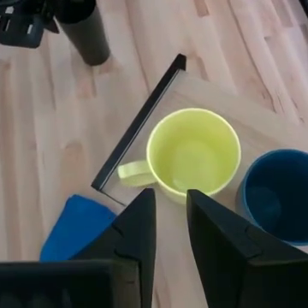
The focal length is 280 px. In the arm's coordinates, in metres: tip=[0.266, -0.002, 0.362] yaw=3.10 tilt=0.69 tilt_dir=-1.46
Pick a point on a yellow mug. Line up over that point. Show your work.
Yellow mug: at (194, 154)
Where the gripper would land: (186, 236)
Error right in the picture ≈ 0.014 m
Error up in the picture ≈ 0.089 m
Picture right, in the arm's axes = (cos(yaw), sin(yaw)) = (cos(3.10), sin(3.10)) = (-0.999, 0.042)
Picture up, in the arm's axes = (-sin(yaw), cos(yaw)) = (-0.042, -0.999)
Move = error right × picture right + error up × picture up = 0.014 × (-0.999, 0.042) + 0.089 × (-0.042, -0.999) = (-0.018, -0.088) m
New position = tip + move = (0.266, -0.002) + (-0.018, -0.088) = (0.248, -0.090) m
Distance to move = √((-0.018)² + (-0.088)²) = 0.090 m
Already lined up (within 0.02 m)? 0.090 ≥ 0.02, so no
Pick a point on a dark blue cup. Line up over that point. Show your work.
Dark blue cup: at (291, 196)
Where the gripper would land: (186, 236)
Error right in the picture ≈ 0.112 m
Error up in the picture ≈ 0.033 m
Picture right, in the arm's axes = (cos(yaw), sin(yaw)) = (cos(3.10), sin(3.10)) = (-0.999, 0.042)
Picture up, in the arm's axes = (-sin(yaw), cos(yaw)) = (-0.042, -0.999)
Move = error right × picture right + error up × picture up = 0.112 × (-0.999, 0.042) + 0.033 × (-0.042, -0.999) = (-0.113, -0.028) m
New position = tip + move = (0.266, -0.002) + (-0.113, -0.028) = (0.153, -0.030) m
Distance to move = √((-0.113)² + (-0.028)²) = 0.116 m
Already lined up (within 0.02 m)? 0.116 ≥ 0.02, so no
